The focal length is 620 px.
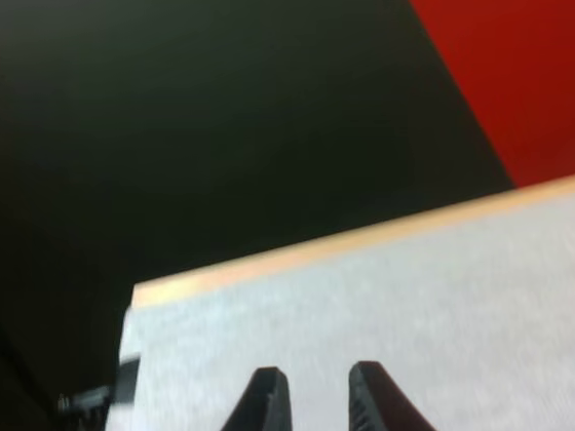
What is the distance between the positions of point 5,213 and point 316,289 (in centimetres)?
65.8

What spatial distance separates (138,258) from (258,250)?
8.91 inches

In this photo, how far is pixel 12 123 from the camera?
102.6 centimetres

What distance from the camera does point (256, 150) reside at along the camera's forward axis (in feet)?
3.503

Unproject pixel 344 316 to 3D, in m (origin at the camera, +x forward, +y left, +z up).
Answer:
(0.683, -0.062, -0.111)

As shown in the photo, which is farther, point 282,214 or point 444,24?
point 282,214

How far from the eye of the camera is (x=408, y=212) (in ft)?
3.810

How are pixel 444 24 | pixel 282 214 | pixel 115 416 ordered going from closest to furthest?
1. pixel 115 416
2. pixel 444 24
3. pixel 282 214

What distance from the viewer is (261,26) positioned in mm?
959

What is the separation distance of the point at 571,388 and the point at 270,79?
0.649 m

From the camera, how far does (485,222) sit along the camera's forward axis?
0.761 m

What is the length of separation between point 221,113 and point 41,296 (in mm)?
521

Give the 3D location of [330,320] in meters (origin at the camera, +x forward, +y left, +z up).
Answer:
(0.684, -0.047, -0.115)

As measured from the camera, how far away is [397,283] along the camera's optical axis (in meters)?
0.706

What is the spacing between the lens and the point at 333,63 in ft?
3.267

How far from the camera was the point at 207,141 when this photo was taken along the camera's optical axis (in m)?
1.056

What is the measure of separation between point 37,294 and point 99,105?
42.1 centimetres

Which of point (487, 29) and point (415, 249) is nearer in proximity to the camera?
point (415, 249)

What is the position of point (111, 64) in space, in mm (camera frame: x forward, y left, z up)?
(984, 275, 236)

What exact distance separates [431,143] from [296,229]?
11.36 inches

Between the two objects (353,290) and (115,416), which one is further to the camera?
(353,290)

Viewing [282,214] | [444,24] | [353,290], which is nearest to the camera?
[353,290]

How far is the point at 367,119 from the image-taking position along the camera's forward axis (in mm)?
1053
